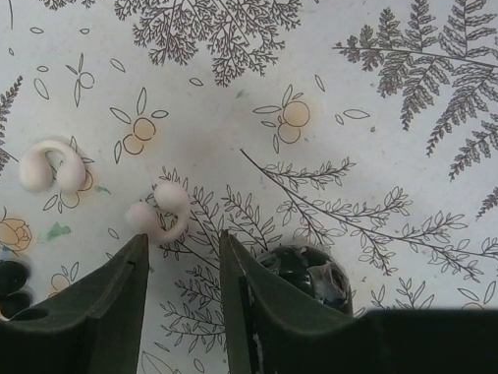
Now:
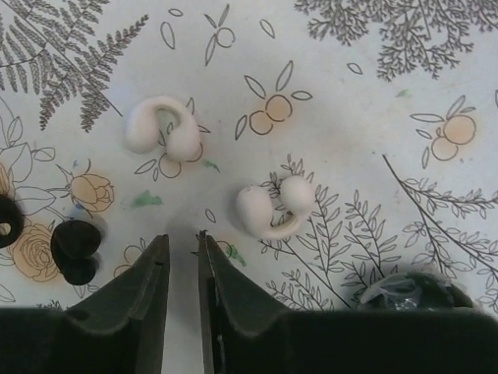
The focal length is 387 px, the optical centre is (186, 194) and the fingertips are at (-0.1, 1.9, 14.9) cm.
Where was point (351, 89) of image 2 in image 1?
[198, 99]
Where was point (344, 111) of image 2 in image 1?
[197, 119]
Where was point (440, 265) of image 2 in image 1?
[317, 235]
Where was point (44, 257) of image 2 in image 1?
out of view
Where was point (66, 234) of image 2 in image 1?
out of view
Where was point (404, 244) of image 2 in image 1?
[281, 223]
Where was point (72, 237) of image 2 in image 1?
out of view
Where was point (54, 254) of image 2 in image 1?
out of view
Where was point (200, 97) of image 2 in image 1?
[79, 134]
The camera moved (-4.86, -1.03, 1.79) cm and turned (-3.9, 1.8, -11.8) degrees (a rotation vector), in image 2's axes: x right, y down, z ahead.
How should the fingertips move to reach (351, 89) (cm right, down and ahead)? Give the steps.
Match in image 1: (198, 99)
Lens distortion: small
Corrected for the turn = (198, 99) rotated by (3.9, -1.8, 11.8) degrees = (208, 74)
Shift in x = 208 - 351 = -143 px
Pixels from centre = 208 - 186 = 22 px
Depth = (focal length × move right - pixels from centre × move ahead) / shift = (387 × (-4.86) - 22 × 1.79) / (-143) = (-1880.82 - 39.38) / (-143) = -1920.2 / (-143) = 13.4 cm
Right of the camera = (x - centre x) × depth / focal length = (351 - 186) × 13.4 / 387 = 5.7 cm
Down from the camera = (y - centre y) × depth / focal length = (89 - 194) × 13.4 / 387 = -3.6 cm
Offset = (right, down, depth) - fingertips = (5.7, -3.6, 13.4) - (-0.1, 1.9, 14.9) = (5.8, -5.5, -1.5) cm
Would the fingertips close on that exact spot? no
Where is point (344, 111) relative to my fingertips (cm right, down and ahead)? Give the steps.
Match in image 1: (197, 119)
Lens distortion: small
Corrected for the turn = (197, 119) rotated by (3.9, -1.8, 11.8) degrees = (203, 94)
Shift in x = 203 - 344 = -141 px
Pixels from centre = 203 - 186 = 17 px
Depth = (focal length × move right - pixels from centre × move ahead) / shift = (387 × (-4.86) - 17 × 1.79) / (-141) = (-1880.82 - 30.43) / (-141) = -1911.25 / (-141) = 13.6 cm
Right of the camera = (x - centre x) × depth / focal length = (344 - 186) × 13.6 / 387 = 5.6 cm
Down from the camera = (y - centre y) × depth / focal length = (111 - 194) × 13.6 / 387 = -2.9 cm
Offset = (right, down, depth) - fingertips = (5.6, -2.9, 13.6) - (-0.1, 1.9, 14.9) = (5.7, -4.8, -1.3) cm
Would the fingertips close on that exact spot? no
